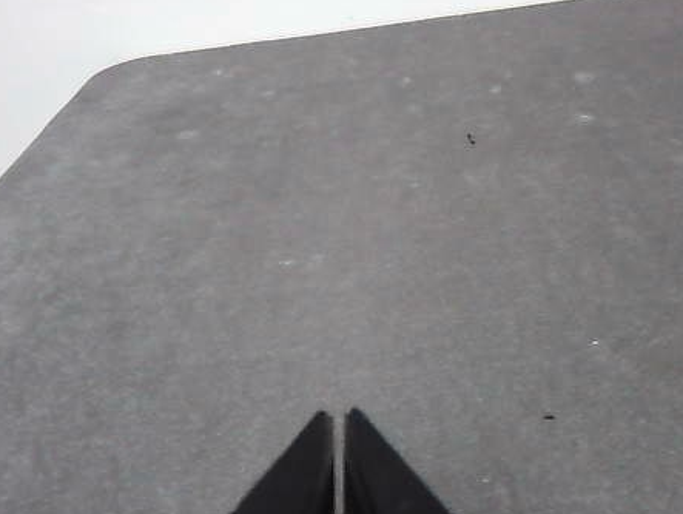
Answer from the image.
Prompt: Determine whether the spot at (605, 494) or the spot at (389, 266) is closer to the camera.
Response: The spot at (605, 494).

Prompt: Along the viewing direction, how far away is the spot at (336, 162)? Round it.
Response: 0.47 m.

Prompt: What's the camera's distance to the spot at (540, 159)? Round it.
Response: 0.43 m.

Prompt: How far does the camera sit from the spot at (338, 297)? Round it.
Response: 0.35 m.

Prompt: what is distance of the spot at (617, 249) to the camera
Round it.
Response: 0.35 m.

Prompt: How far is the spot at (93, 101) from where the picture was taken? Round it.
Response: 0.65 m.

